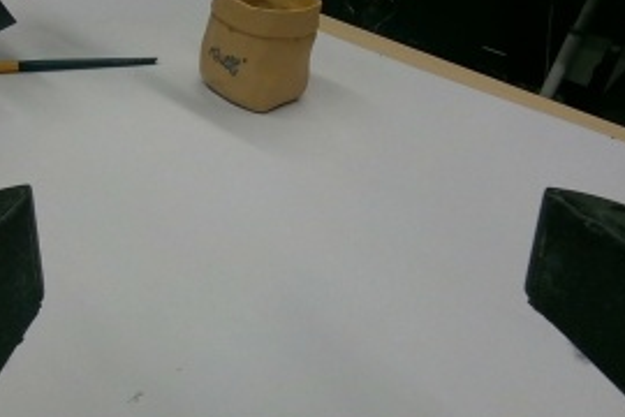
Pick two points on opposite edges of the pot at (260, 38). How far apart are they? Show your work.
Physical size ≈ 7.8 cm
Edges: (206, 25), (314, 31)
Size in the image = √((314 - 206)² + (31 - 25)²) = 108 px
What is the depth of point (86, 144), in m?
0.32
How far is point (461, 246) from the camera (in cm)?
26.9
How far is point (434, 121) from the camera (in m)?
0.38
